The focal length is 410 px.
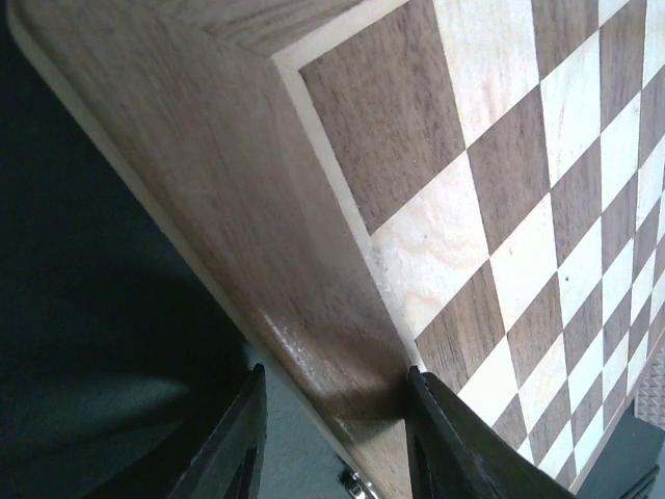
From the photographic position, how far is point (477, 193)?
0.321 feet

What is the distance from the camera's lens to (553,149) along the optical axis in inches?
4.56

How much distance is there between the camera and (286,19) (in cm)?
5.9

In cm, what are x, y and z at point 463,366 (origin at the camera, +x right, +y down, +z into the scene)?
(3.6, 3.1, 11.2)

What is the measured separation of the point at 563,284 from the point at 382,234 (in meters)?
0.10

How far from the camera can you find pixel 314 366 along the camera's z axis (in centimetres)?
7.6

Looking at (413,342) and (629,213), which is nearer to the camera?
(413,342)

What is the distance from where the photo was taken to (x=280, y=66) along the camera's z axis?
6.0 cm

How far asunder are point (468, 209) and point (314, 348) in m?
0.05

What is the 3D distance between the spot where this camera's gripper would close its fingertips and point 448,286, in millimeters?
37

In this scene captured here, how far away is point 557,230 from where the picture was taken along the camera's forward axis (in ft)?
0.42

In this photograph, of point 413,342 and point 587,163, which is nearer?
point 413,342

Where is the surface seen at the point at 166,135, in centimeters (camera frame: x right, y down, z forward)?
(-2.2, -1.5, 5.3)

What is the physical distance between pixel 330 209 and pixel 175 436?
0.144ft

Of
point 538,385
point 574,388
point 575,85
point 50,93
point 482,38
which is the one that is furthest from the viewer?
point 574,388

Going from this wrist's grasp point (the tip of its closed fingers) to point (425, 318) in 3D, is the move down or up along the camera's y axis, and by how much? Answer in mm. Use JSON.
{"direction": "up", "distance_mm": 18}

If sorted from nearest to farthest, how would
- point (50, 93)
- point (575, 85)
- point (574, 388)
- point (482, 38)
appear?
1. point (50, 93)
2. point (482, 38)
3. point (575, 85)
4. point (574, 388)

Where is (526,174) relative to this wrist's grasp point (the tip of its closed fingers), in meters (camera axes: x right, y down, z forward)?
(0.051, -0.054, 0.014)

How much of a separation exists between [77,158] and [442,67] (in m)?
0.07

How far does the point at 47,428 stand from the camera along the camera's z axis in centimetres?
7.1

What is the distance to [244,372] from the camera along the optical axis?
3.72 inches

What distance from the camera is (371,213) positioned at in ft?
0.26

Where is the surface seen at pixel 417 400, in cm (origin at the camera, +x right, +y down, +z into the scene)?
(1.6, 2.9, 8.0)

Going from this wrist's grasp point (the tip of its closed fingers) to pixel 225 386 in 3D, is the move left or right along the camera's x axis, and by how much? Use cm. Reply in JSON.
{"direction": "left", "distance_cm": 2.5}

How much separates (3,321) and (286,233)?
0.152 ft

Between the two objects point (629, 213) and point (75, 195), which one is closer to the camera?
point (75, 195)
